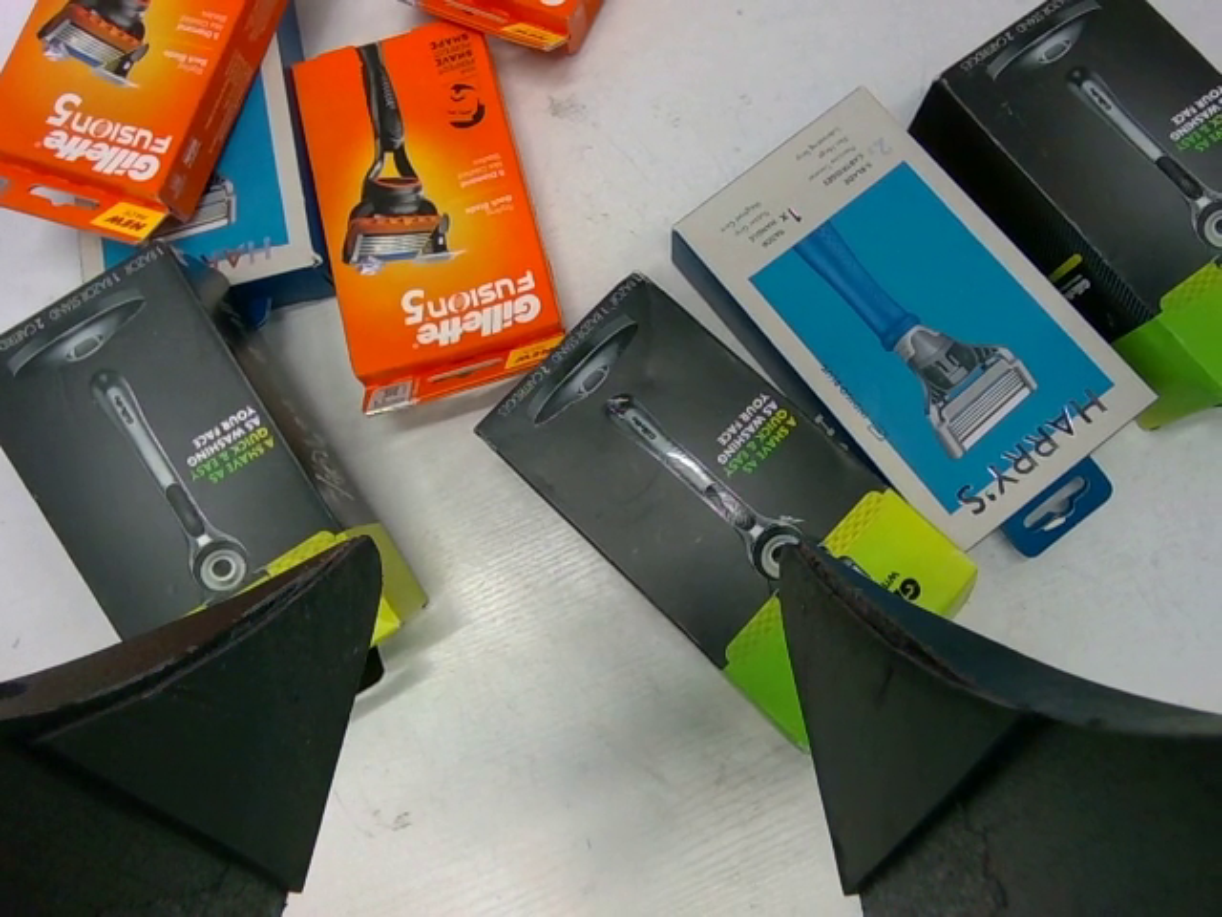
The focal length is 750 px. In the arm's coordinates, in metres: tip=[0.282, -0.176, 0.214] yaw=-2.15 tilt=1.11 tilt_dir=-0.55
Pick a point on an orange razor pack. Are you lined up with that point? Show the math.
Orange razor pack: at (121, 90)
Spot straight below the gripper: (623, 599)
Error right in the picture ≈ -0.230 m
Error up in the picture ≈ 0.224 m
Picture right, in the arm's axes = (cos(yaw), sin(yaw)) = (cos(-2.15), sin(-2.15)) = (-0.547, -0.837)
Picture up, in the arm's axes = (-sin(yaw), cos(yaw)) = (0.837, -0.547)
Move = error right × picture right + error up × picture up = -0.230 × (-0.547, -0.837) + 0.224 × (0.837, -0.547) = (0.313, 0.070) m
Target = tip + move = (0.282, -0.176) + (0.313, 0.070) = (0.595, -0.106) m
Distance to move = √(0.313² + 0.070²) = 0.321 m
Lined up (within 0.02 m)? 0.321 ≥ 0.02, so no
